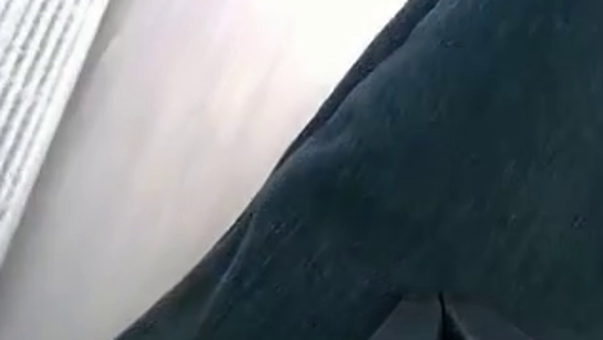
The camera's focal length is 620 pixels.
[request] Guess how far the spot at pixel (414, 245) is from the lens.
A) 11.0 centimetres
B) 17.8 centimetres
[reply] A
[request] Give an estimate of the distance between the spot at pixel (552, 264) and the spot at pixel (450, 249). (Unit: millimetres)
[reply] 19 millimetres
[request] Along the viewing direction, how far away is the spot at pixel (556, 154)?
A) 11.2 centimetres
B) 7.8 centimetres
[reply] A
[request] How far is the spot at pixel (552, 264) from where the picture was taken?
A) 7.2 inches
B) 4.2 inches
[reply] B
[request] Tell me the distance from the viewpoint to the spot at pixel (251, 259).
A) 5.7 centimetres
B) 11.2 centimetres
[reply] B
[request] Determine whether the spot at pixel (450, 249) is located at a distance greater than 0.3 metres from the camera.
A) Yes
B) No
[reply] B
